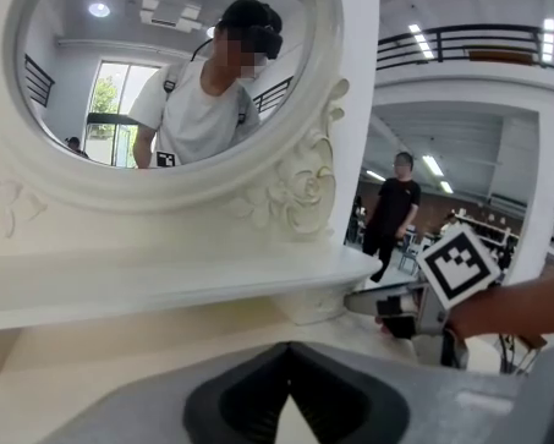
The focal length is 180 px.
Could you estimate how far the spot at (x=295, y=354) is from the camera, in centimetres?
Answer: Maybe 8 centimetres.
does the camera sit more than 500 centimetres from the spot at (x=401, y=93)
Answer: no
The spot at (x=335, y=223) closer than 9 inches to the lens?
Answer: no
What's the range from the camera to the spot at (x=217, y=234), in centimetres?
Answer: Roughly 27 centimetres from the viewpoint.
